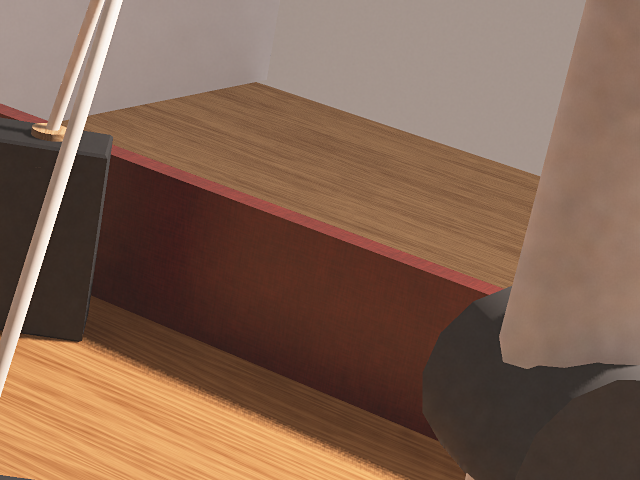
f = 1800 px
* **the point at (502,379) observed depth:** 2.7 ft
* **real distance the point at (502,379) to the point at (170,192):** 1.7 ft
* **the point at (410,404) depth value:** 4.0 ft
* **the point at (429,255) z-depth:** 14.5 ft
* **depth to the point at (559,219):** 2.6 ft
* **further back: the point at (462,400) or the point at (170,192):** the point at (170,192)
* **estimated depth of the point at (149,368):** 4.1 ft
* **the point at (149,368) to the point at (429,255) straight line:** 10.5 ft
